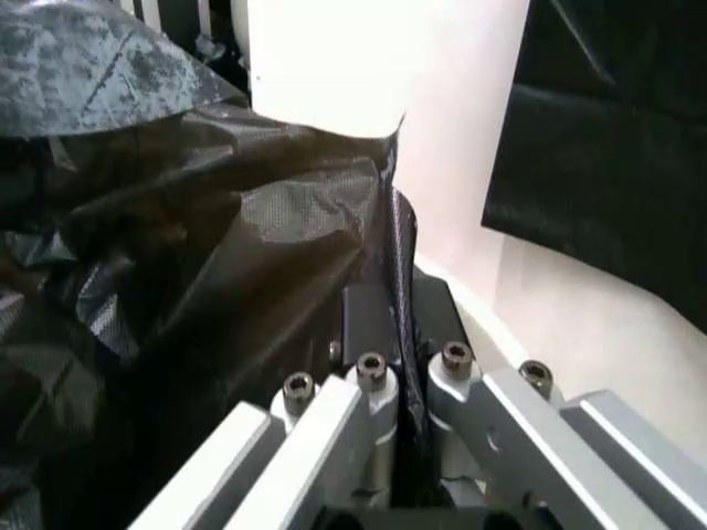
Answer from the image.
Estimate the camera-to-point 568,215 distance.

around 0.370 m

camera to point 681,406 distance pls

around 0.361 m

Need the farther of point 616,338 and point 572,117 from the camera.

point 616,338

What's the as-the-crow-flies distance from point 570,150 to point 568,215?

around 0.051 m

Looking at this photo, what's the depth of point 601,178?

around 0.342 m

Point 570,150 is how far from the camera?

around 0.350 m

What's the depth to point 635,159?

around 0.320 m

